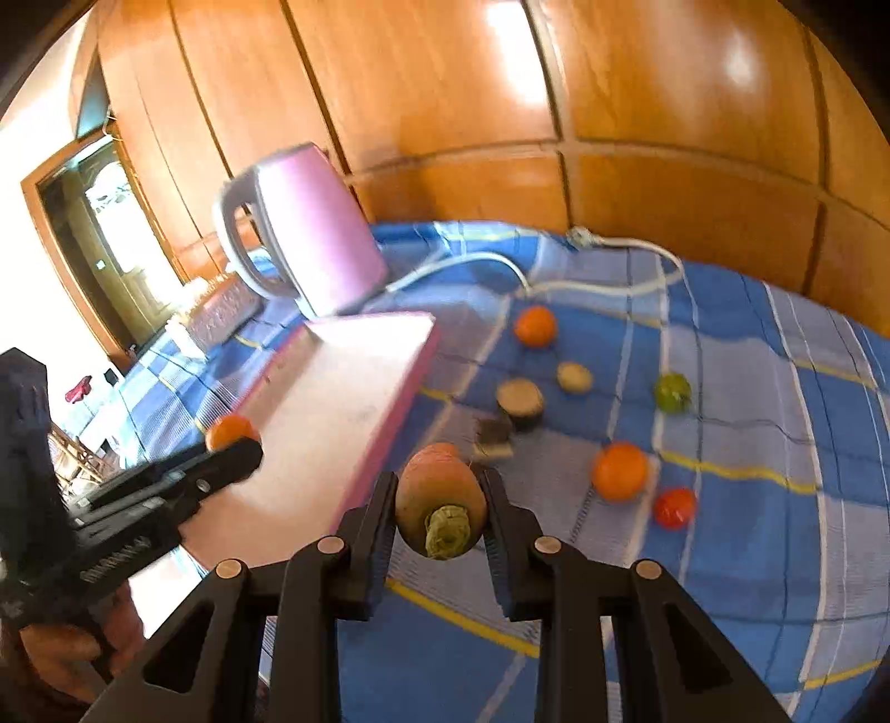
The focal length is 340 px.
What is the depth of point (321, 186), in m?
0.353
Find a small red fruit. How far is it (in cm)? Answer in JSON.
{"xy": [675, 508], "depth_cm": 16.3}
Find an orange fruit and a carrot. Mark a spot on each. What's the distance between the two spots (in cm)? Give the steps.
Orange fruit: pixel (619, 471), depth ≈ 18.5 cm
Carrot: pixel (443, 501), depth ≈ 9.7 cm
Gap in the image plane ≈ 11.1 cm
Depth gap = 18.5 - 9.7 = 8.8 cm
Straight-line distance = √(gap in the image plane² + depth gap²) = √(11.1² + 8.8²) = 14.2 cm
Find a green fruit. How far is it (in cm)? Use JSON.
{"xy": [672, 392], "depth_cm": 21.9}
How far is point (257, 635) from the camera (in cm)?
5.6
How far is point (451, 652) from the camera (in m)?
0.154
